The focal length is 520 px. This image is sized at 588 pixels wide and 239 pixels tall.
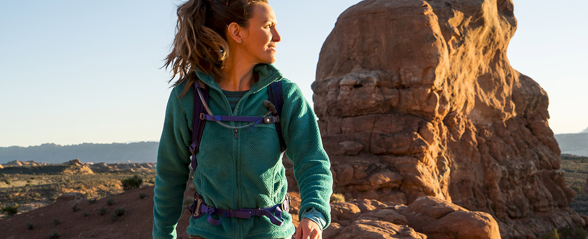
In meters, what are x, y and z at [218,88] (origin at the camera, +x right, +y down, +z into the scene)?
(-0.33, -0.14, 2.44)

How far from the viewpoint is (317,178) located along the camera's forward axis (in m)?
2.42

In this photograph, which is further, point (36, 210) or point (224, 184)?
point (36, 210)

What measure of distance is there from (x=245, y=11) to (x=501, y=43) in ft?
67.4

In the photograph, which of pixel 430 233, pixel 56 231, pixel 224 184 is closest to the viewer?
pixel 224 184

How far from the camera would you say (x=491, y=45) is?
20.1 meters

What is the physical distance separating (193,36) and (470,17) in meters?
17.1

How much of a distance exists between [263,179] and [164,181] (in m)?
0.55

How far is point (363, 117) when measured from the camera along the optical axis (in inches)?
593

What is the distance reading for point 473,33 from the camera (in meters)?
18.2

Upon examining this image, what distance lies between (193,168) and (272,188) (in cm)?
42

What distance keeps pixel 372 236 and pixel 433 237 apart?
113 centimetres

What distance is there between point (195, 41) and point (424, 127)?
13.3 metres

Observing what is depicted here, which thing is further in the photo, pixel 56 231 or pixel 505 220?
pixel 505 220

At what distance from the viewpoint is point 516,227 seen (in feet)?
60.2

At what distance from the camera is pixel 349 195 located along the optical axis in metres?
13.1

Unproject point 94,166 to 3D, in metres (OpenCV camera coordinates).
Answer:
(-25.31, 6.06, 72.05)

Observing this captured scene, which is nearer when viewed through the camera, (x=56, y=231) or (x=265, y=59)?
(x=265, y=59)

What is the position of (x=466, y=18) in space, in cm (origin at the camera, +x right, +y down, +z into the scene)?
(610, -358, 1777)

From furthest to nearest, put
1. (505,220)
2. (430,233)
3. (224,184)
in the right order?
(505,220), (430,233), (224,184)

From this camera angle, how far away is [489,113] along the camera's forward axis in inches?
774

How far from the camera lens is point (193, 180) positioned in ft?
8.45

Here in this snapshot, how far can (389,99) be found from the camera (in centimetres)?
1498
